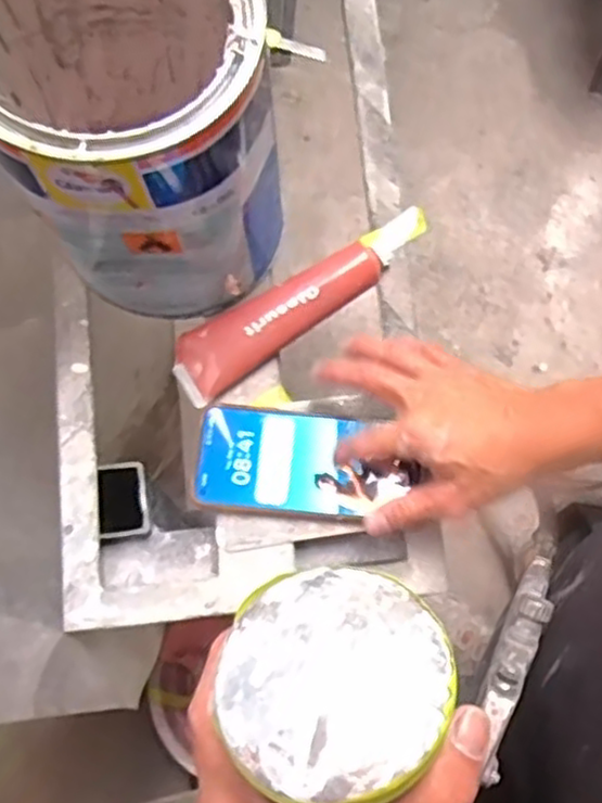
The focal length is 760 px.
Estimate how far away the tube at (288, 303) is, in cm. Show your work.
Edge pixels: (179, 383), (419, 209)
Physical span across the view ~ 21.6 cm
Span in pixels = sqrt((419 - 179)**2 + (383 - 209)**2) = 296 px
Depth = focal length * physical span / span in pixels = 760 * 21.6 / 296 = 55.5 cm
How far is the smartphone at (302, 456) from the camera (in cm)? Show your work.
Edge pixels: (196, 463), (413, 481)
Physical span across the view ~ 15.4 cm
Span in pixels = sqrt((413 - 196)**2 + (481 - 463)**2) = 218 px
Depth = focal length * physical span / span in pixels = 760 * 15.4 / 218 = 53.7 cm
